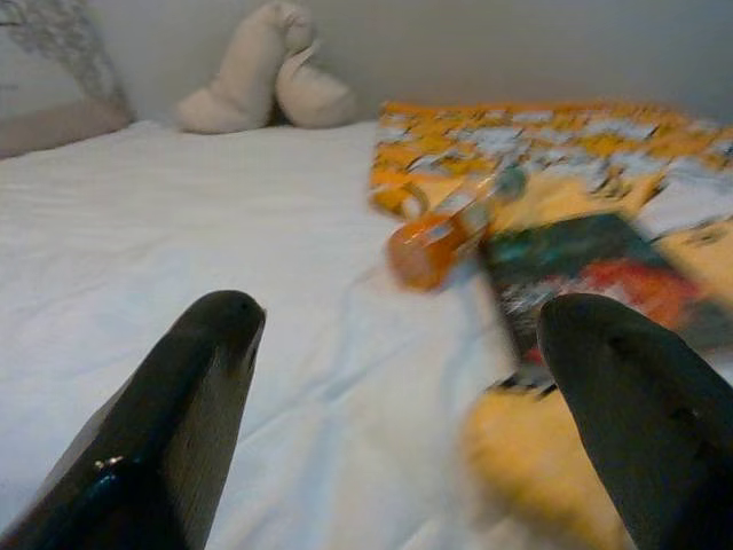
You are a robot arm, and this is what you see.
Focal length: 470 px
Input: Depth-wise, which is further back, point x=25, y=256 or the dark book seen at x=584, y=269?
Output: point x=25, y=256
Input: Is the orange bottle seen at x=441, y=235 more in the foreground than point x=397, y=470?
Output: No
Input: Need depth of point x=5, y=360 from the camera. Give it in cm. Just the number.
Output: 32.1
